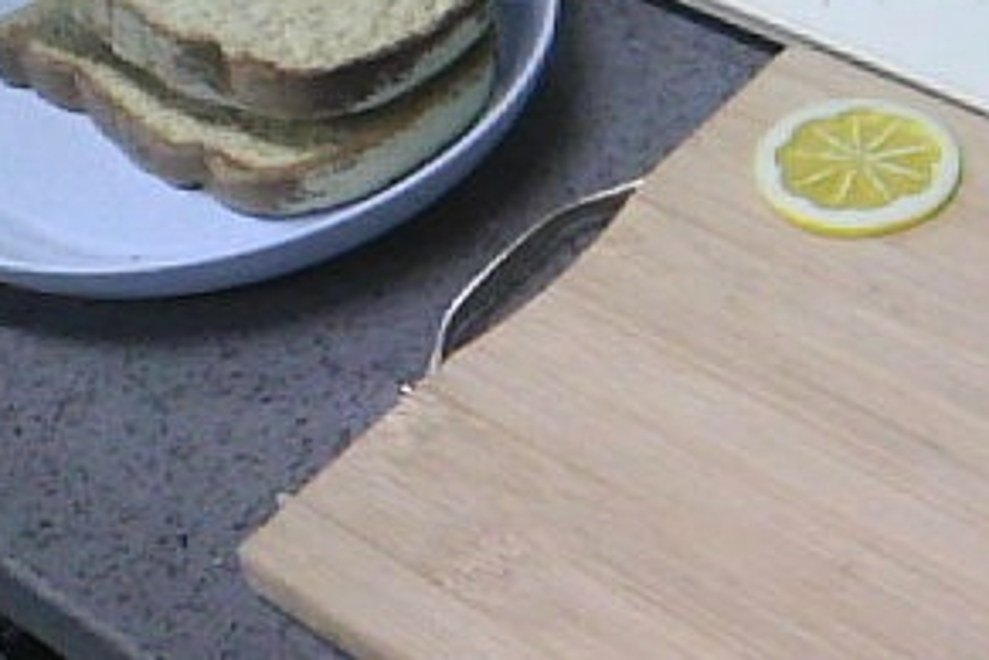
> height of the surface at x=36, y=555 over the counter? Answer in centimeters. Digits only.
0
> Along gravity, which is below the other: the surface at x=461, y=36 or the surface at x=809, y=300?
surface at x=809, y=300
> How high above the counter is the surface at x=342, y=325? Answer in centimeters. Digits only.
0
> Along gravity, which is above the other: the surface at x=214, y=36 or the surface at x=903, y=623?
surface at x=214, y=36
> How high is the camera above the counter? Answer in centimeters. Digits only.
33
